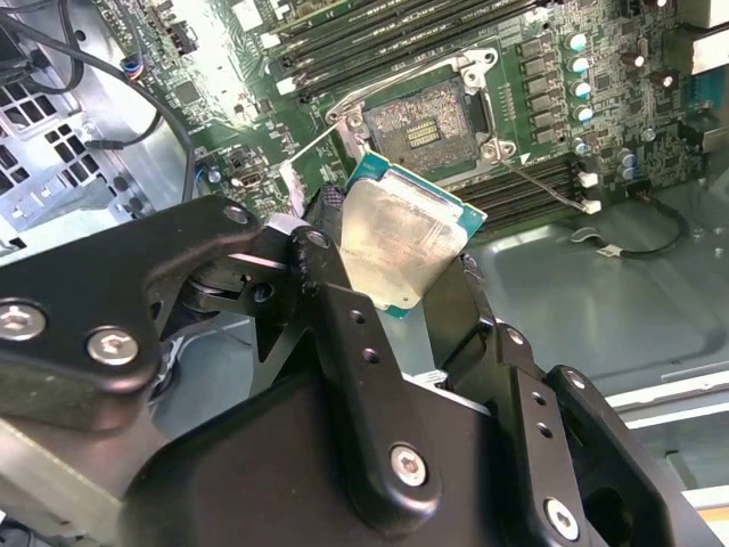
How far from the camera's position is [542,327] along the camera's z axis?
248 millimetres

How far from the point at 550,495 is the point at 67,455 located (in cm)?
6.8

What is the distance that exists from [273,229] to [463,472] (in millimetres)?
74

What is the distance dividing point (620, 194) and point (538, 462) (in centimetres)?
27.4

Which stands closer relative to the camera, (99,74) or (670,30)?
(670,30)

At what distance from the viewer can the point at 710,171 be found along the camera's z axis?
0.273 m

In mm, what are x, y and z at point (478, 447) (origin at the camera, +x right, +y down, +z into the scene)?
(21, 32, 82)

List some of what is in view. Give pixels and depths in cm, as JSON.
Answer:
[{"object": "cpu", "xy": [399, 234], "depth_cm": 14.5}]

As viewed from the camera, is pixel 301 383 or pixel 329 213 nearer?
pixel 301 383

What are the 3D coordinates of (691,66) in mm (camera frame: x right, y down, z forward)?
(165, -103, 224)

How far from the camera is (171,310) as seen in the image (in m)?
0.096

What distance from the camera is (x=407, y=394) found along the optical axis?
0.075m

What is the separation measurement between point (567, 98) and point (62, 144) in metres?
0.303

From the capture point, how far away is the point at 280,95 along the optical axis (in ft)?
0.863

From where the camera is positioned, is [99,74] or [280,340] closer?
[280,340]

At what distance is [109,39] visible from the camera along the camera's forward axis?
0.845ft

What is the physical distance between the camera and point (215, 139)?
28.0cm

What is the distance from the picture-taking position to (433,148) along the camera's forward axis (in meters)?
0.277
